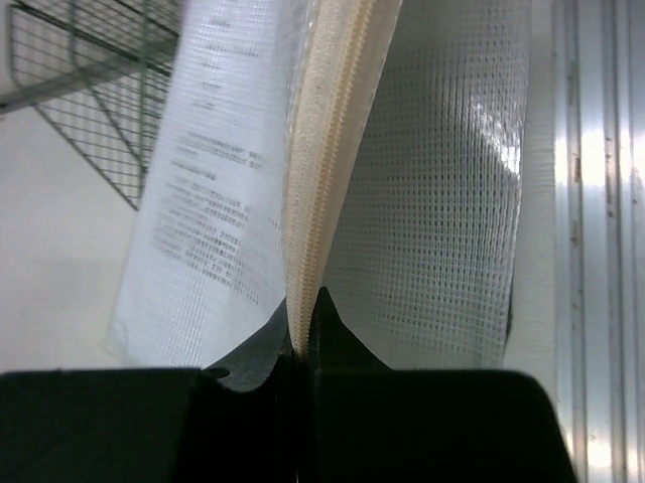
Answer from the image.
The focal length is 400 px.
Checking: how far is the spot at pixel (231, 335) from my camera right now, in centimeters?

24.0

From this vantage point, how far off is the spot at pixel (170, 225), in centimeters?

26.1

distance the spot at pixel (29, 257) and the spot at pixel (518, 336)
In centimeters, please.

84.6

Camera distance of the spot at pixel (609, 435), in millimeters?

361

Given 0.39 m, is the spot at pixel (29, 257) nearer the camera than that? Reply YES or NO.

NO

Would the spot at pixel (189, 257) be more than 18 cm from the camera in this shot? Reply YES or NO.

YES

